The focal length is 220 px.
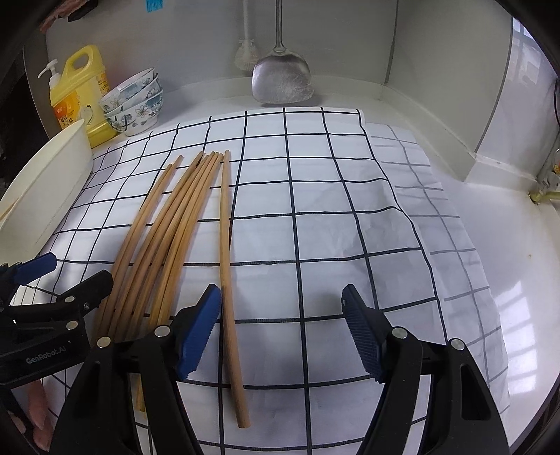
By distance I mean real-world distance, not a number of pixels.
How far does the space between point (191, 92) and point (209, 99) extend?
3.9cm

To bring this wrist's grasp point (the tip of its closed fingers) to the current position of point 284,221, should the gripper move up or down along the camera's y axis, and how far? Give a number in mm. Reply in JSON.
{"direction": "up", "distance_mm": 49}

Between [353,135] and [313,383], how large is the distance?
9.57 inches

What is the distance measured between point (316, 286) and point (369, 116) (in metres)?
0.30

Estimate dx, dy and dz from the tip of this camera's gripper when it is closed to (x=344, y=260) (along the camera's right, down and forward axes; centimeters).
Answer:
(4.1, -2.2, 0.9)

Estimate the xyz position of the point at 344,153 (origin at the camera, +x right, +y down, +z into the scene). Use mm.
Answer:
(67, -91, 210)

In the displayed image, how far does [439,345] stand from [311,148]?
0.682 feet

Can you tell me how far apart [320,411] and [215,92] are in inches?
18.09

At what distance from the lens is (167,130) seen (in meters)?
0.24

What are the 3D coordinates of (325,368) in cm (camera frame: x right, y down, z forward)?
(2.4, 7.1, 10.1)

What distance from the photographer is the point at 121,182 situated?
197mm

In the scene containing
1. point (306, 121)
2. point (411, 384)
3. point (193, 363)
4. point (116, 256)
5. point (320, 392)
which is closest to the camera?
point (411, 384)

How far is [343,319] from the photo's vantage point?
11.7 centimetres

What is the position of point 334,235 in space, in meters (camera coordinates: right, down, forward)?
(0.038, -0.002, 0.149)

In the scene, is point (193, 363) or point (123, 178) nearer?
point (193, 363)

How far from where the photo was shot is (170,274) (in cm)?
13.0

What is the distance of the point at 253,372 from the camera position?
0.10m

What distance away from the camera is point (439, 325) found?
4.14 inches

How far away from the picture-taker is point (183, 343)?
69 millimetres

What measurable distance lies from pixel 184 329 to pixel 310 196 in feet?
0.45

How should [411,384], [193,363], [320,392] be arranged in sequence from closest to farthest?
[411,384], [193,363], [320,392]

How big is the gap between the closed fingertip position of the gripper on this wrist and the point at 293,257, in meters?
0.03

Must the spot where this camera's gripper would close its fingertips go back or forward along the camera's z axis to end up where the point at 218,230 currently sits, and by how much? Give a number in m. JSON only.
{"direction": "forward", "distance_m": 0.026}

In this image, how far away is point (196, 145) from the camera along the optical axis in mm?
223

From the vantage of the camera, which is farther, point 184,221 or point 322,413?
point 184,221

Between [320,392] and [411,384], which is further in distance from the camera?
[320,392]

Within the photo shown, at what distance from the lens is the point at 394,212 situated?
0.15 metres
